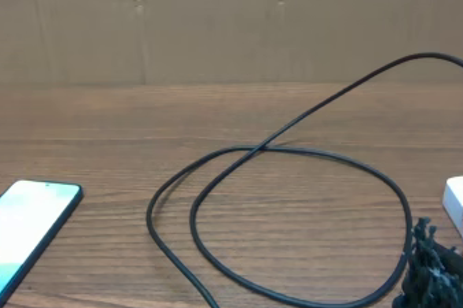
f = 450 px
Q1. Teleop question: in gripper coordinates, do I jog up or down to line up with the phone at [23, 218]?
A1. It's down in the gripper's frame.

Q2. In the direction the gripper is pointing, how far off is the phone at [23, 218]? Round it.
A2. Estimated 24 centimetres.

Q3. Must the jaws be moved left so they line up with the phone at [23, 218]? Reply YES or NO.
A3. YES

